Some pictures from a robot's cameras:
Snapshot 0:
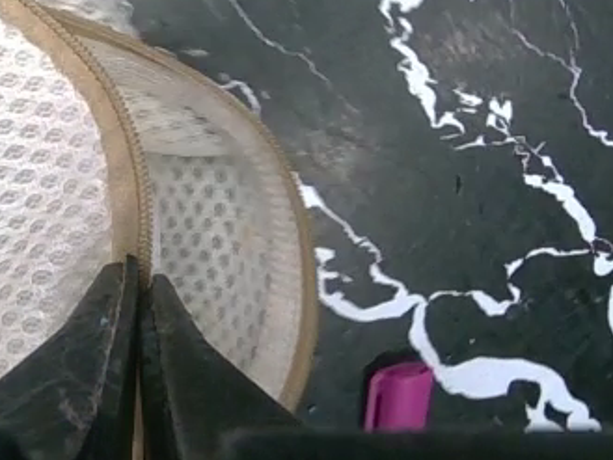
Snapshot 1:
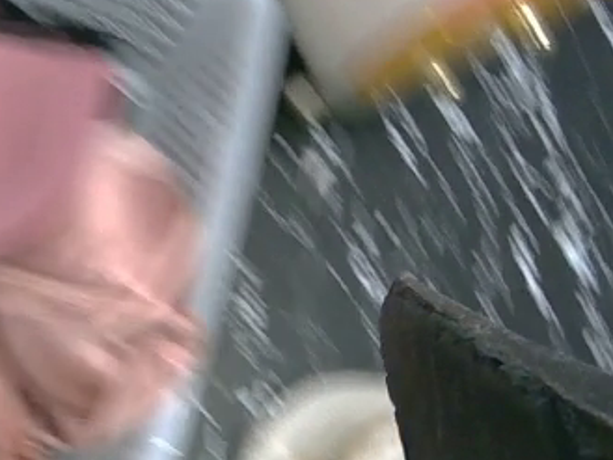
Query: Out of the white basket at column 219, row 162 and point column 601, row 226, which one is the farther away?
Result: Point column 601, row 226
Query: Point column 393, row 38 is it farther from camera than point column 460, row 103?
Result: No
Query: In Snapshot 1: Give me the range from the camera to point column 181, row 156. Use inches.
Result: 18.3 inches
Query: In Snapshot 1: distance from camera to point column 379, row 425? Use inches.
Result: 21.4 inches
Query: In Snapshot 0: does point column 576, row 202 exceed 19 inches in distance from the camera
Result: No
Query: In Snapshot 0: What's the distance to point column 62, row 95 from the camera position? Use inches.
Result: 5.7 inches
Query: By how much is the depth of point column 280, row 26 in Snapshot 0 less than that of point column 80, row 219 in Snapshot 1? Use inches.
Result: 6.2 inches
